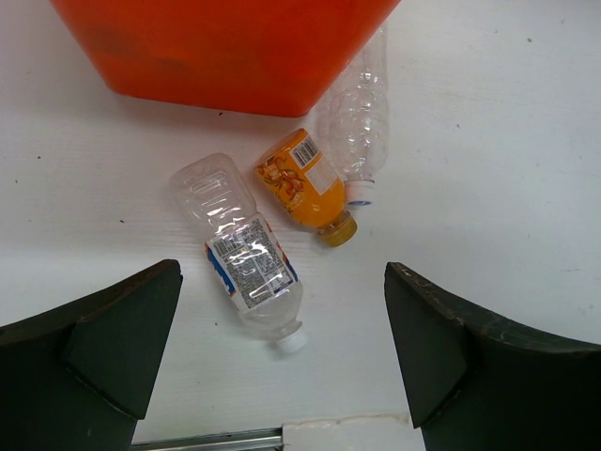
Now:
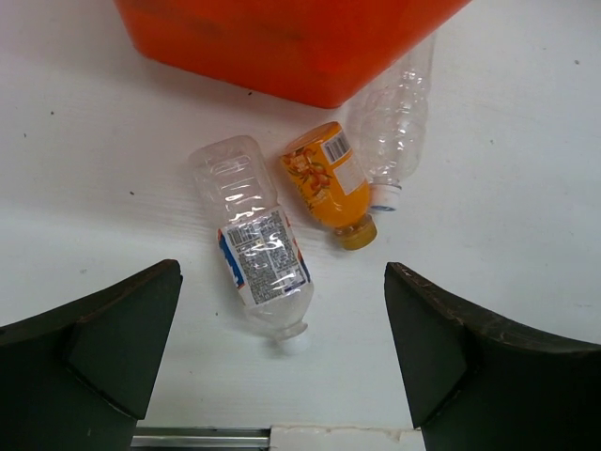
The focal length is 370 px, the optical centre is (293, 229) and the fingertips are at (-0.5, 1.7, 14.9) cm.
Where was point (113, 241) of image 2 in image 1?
[109, 268]
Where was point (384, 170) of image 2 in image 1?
[357, 167]
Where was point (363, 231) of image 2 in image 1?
[343, 227]
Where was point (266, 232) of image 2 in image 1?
[249, 240]
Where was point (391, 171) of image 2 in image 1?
[362, 167]
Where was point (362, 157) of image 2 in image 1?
[334, 158]
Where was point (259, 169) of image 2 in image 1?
[236, 182]
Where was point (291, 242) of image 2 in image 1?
[275, 246]
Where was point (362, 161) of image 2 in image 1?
[334, 161]
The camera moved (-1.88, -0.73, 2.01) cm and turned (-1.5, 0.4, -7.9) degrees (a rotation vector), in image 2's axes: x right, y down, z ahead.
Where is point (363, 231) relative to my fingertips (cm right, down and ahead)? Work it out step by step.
In image 1: (343, 227)
Lens distortion: small
Without the rotation = (343, 227) rotated by (1.5, -0.4, 7.9) degrees = (341, 224)
Disparity in x = 341 − 363 = -22 px
Pixels from centre = 341 − 293 = 48 px
Depth = (focal length × move right − pixels from centre × move ahead) ÷ disparity = (370 × (-1.88) − 48 × 2.01) ÷ (-22) = (-695.6 − 96.48) ÷ (-22) = -792.08 ÷ (-22) = 36.0 cm
Right of the camera = (x − centre x) × depth ÷ focal length = (363 − 293) × 36.0 ÷ 370 = 6.8 cm
Down from the camera = (y − centre y) × depth ÷ focal length = (231 − 229) × 36.0 ÷ 370 = 0.2 cm
Offset = (right, down, depth) − fingertips = (6.8, 0.2, 36.0) − (-0.5, 1.7, 14.9) = (7.3, -1.5, 21.1) cm
Would closing now pinch that exact spot? no
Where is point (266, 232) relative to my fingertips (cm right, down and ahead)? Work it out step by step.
In image 1: (249, 240)
Lens distortion: small
Without the rotation = (249, 240) rotated by (1.5, -0.4, 7.9) degrees = (246, 224)
Disparity in x = 246 − 266 = -20 px
Pixels from centre = 246 − 293 = -47 px
Depth = (focal length × move right − pixels from centre × move ahead) ÷ disparity = (370 × (-1.88) − (-47) × 2.01) ÷ (-20) = (-695.6 − (-94.47)) ÷ (-20) = -601.13 ÷ (-20) = 30.1 cm
Right of the camera = (x − centre x) × depth ÷ focal length = (266 − 293) × 30.1 ÷ 370 = -2.2 cm
Down from the camera = (y − centre y) × depth ÷ focal length = (232 − 229) × 30.1 ÷ 370 = 0.2 cm
Offset = (right, down, depth) − fingertips = (-2.2, 0.2, 30.1) − (-0.5, 1.7, 14.9) = (-1.7, -1.5, 15.2) cm
Would closing now pinch that exact spot? no
